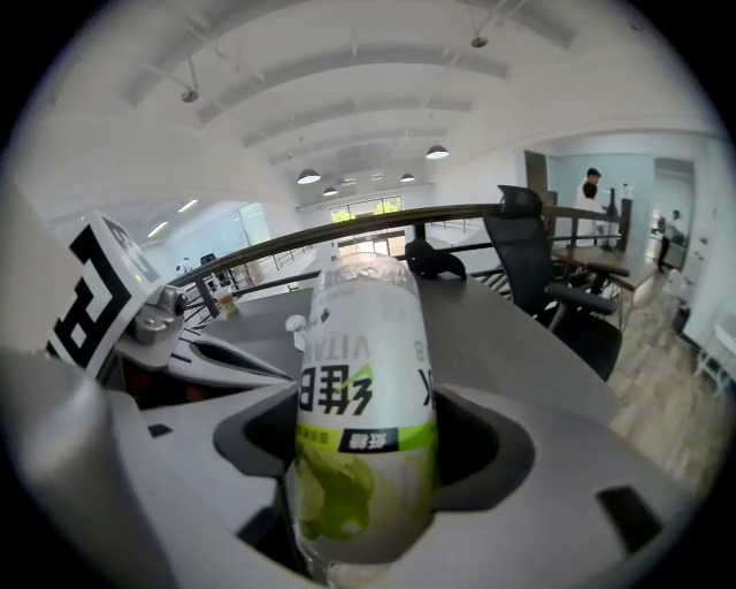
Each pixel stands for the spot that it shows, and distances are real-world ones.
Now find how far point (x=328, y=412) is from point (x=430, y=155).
About 16.0 feet.

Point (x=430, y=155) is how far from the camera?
About 10.7 feet.

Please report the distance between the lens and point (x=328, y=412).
About 0.2 feet.

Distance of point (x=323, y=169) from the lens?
About 16.9 feet.

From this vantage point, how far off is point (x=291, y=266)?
About 17.4 feet.

